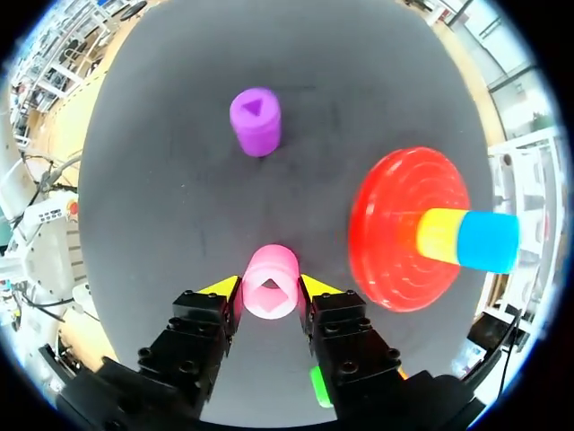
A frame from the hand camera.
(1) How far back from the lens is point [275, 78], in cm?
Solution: I'd say 15.8 cm.
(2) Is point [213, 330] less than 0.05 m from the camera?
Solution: No.
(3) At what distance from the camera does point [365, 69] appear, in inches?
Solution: It's 6.1 in away.
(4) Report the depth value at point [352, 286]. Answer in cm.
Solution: I'd say 16.1 cm.
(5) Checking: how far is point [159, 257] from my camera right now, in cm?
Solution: 16.5 cm from the camera.
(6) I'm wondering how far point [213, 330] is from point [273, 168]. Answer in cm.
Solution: The distance is about 13.1 cm.
